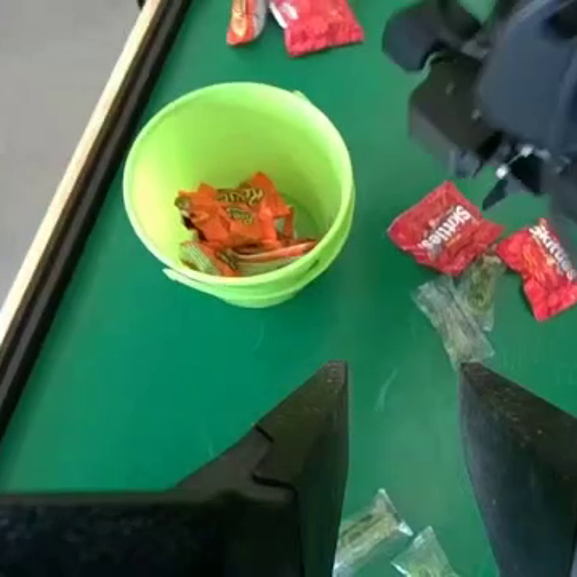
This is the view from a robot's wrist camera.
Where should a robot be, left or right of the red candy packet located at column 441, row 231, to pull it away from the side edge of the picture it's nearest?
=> left
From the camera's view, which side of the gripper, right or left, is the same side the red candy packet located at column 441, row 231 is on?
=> right
